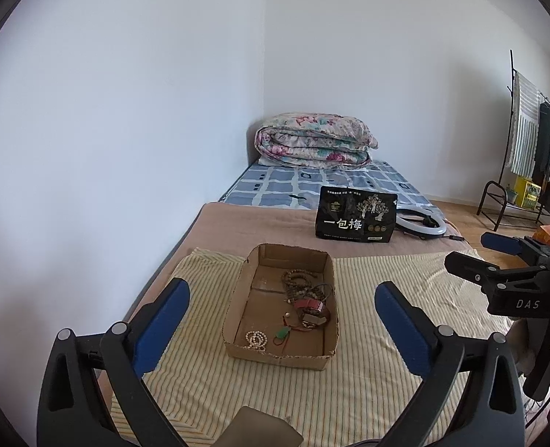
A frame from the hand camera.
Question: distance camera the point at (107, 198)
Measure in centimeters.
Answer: Its depth is about 33.1 cm.

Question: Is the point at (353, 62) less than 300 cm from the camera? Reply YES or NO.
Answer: YES

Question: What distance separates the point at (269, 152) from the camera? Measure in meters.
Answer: It's 1.283 m away.

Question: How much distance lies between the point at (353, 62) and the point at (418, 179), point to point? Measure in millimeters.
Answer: Estimated: 1167 mm.

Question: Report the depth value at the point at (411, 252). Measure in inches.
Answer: 22.8 in from the camera.

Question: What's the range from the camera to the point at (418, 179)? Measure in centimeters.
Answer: Roughly 172.0 cm from the viewpoint.

